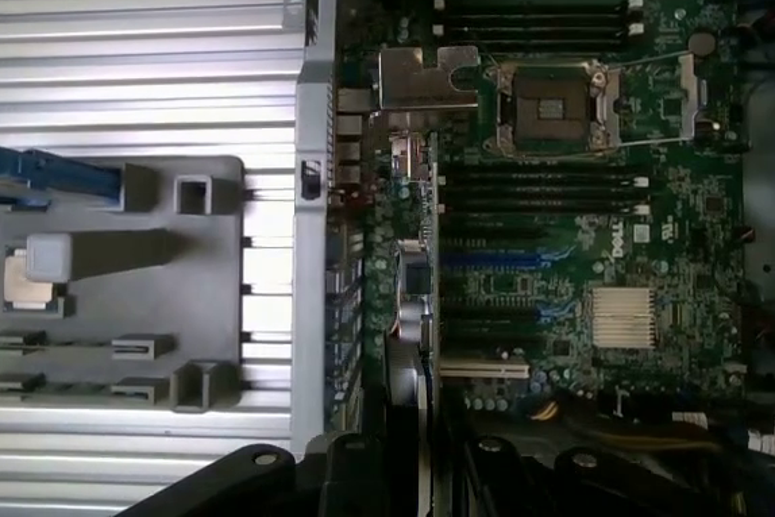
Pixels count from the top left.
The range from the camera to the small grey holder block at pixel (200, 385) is 0.416m.
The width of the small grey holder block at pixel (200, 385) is 0.054m.
